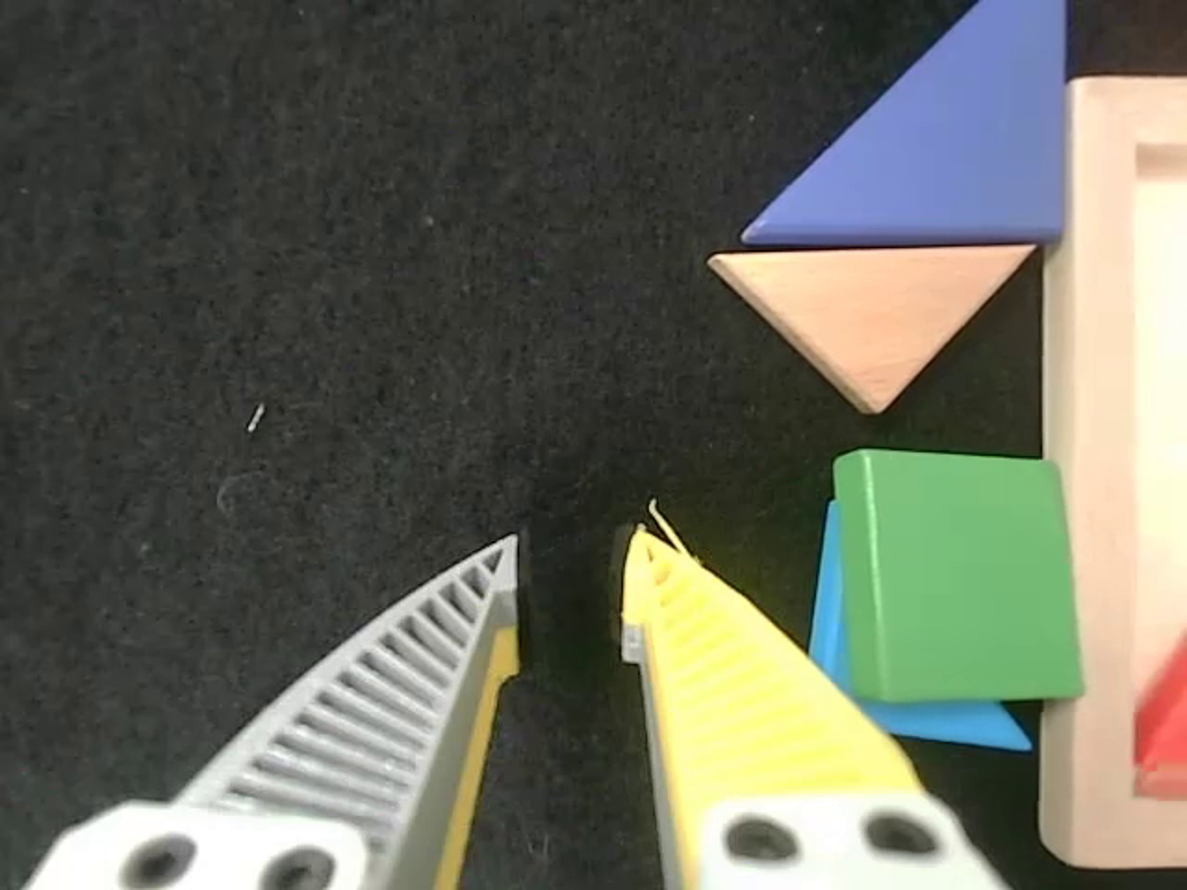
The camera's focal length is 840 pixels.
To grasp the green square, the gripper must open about 3.4 centimetres.
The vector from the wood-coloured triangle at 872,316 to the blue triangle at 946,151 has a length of 2.8 centimetres.
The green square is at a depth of 12.3 centimetres.
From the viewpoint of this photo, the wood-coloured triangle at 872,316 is 12.6 centimetres away.
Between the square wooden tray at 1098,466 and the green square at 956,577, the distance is 2.9 centimetres.
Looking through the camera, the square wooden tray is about 12.8 centimetres away.
